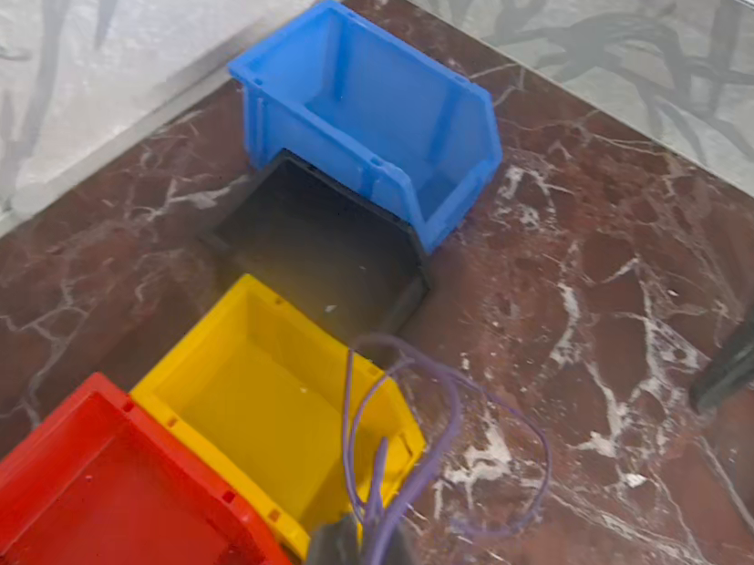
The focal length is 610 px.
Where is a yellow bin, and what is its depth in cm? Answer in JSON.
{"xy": [244, 390], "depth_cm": 50.4}
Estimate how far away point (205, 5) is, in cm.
69.6
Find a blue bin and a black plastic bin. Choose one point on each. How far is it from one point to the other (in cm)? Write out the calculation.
Blue bin: at (354, 102), depth ≈ 71.2 cm
Black plastic bin: at (304, 235), depth ≈ 60.3 cm
Difference across the image ≈ 14.8 cm
Depth difference = 71.2 - 60.3 = 10.9 cm
Total distance = √(difference across the image² + depth difference²) = √(14.8² + 10.9²) = 18.4 cm
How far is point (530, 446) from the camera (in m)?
0.51
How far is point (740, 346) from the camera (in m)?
0.20
